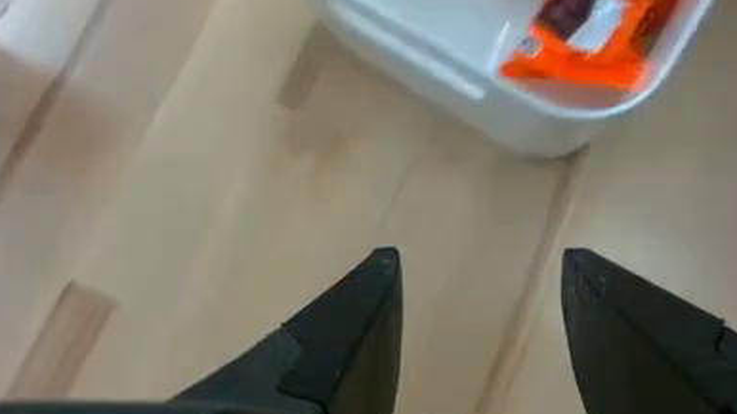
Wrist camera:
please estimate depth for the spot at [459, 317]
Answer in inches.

~8.9 in

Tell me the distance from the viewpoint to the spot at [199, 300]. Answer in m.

~0.244 m

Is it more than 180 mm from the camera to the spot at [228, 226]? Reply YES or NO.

YES

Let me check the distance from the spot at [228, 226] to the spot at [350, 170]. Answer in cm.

~5.2 cm

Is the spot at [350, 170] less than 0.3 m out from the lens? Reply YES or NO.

YES

